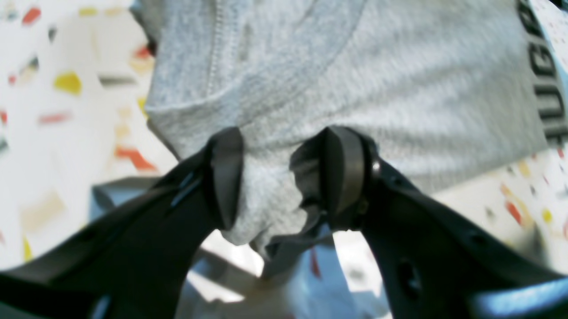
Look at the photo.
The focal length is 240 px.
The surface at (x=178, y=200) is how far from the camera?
The depth is 7.3 cm.
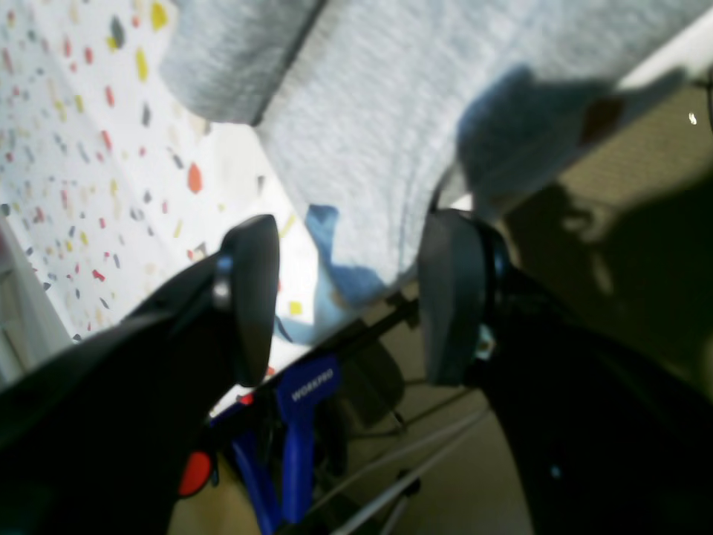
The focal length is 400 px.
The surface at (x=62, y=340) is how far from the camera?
The depth is 39.8 cm.
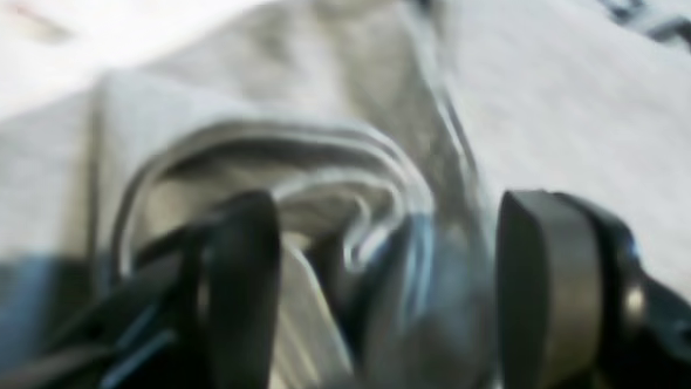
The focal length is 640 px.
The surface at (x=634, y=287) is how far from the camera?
The depth is 7.8 cm.
